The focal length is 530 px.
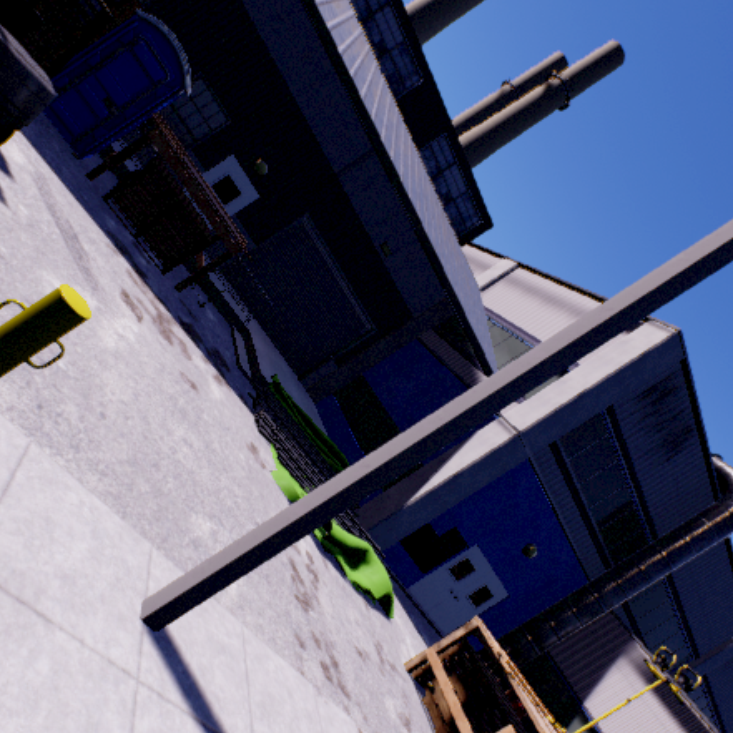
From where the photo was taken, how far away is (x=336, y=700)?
6.31 meters

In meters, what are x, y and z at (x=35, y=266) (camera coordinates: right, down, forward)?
(-3.73, -1.12, 5.86)

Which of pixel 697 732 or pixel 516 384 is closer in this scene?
pixel 516 384

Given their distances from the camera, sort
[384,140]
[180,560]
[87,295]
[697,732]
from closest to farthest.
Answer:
[180,560]
[87,295]
[384,140]
[697,732]

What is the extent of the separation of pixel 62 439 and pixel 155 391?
264 centimetres

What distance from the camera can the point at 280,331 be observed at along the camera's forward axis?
19520mm

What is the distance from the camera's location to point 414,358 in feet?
66.3

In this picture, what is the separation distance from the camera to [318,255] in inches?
741

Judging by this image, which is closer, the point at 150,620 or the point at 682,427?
the point at 150,620

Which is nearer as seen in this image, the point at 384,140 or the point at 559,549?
the point at 384,140

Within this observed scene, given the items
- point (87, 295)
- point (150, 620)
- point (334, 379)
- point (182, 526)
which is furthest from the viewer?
point (334, 379)

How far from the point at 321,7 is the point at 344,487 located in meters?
10.9

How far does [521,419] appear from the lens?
14706 mm

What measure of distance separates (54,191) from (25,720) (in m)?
7.80

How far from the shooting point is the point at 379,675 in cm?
852

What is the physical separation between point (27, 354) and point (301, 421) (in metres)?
11.1

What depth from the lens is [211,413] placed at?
8704 mm

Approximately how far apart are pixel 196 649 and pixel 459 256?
16108 mm

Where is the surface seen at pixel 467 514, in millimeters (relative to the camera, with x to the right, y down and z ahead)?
(2896, 4275, 15330)

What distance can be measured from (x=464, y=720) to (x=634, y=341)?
417 inches

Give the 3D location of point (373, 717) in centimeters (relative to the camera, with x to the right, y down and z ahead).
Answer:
(8, 478, 711)

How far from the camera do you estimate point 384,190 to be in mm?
18345

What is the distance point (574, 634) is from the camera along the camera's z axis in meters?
17.7
